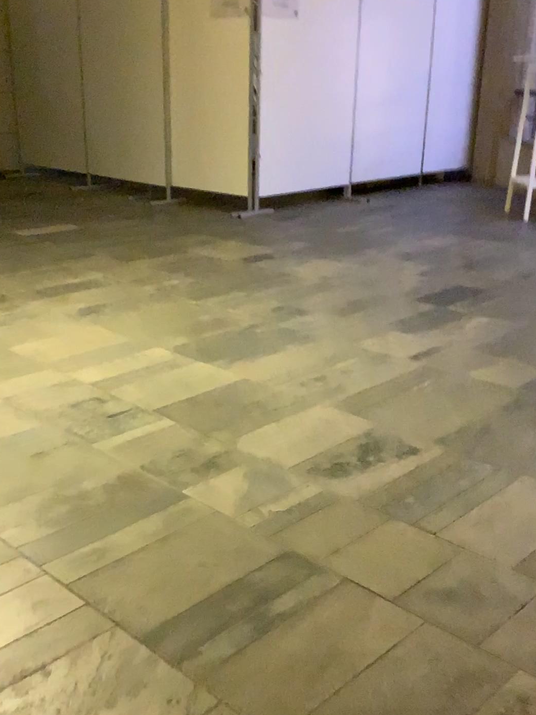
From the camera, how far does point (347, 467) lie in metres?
2.34

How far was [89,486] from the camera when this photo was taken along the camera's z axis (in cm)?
218

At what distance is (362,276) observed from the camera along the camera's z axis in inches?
183

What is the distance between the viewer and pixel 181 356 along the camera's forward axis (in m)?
3.26

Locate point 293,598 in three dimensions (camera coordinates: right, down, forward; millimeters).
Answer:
(55, 517, 1735)

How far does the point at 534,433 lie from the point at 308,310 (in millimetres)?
1577

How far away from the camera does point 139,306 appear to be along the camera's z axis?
3.94 metres

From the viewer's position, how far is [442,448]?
2479mm

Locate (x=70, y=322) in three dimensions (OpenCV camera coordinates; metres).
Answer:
(-0.89, -0.16, 3.67)

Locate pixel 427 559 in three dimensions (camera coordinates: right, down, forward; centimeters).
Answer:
(37, 47, 189)

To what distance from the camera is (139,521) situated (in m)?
2.02

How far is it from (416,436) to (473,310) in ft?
5.28

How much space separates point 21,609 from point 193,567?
387mm

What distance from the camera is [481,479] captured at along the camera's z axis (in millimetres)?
2284

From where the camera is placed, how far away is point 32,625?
161 cm

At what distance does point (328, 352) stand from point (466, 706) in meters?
2.03

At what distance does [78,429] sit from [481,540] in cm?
127
